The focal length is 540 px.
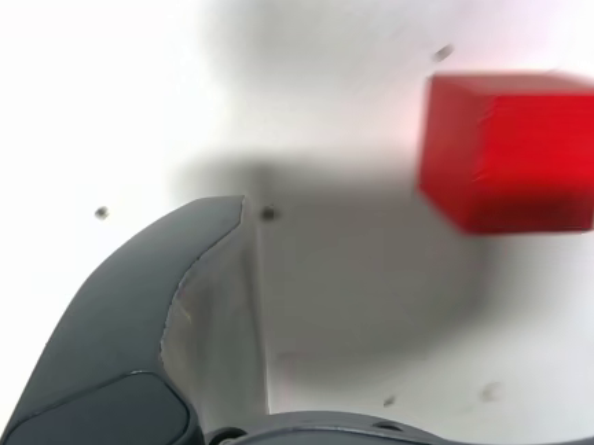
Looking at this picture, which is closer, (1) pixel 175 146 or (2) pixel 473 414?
(1) pixel 175 146

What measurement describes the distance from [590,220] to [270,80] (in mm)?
104

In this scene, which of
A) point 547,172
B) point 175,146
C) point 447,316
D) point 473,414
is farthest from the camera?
point 473,414

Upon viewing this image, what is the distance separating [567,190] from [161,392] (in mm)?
132

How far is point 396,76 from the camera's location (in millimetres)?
178

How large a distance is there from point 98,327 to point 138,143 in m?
0.105

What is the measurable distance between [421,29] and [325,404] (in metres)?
0.148

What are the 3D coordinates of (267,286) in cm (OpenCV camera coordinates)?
(-1.1, 2.4, 20.0)

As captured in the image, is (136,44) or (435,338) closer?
(136,44)

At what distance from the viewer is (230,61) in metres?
0.169

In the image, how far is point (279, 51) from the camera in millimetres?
170

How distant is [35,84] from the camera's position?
163mm

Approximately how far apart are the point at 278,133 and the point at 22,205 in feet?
0.296

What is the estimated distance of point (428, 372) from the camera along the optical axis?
8.83 inches

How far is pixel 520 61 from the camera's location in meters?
0.182

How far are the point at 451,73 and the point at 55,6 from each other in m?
0.124

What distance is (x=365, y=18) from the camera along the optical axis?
170 mm

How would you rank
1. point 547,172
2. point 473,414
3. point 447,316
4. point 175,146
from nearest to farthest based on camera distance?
point 547,172 → point 175,146 → point 447,316 → point 473,414

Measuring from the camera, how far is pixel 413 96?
0.181 meters

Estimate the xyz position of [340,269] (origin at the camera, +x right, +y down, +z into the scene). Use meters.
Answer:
(0.016, 0.018, 0.201)

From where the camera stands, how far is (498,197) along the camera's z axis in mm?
156

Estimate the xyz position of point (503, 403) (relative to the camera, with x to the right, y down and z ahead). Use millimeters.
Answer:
(89, 78, 236)

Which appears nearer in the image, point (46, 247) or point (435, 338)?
point (46, 247)
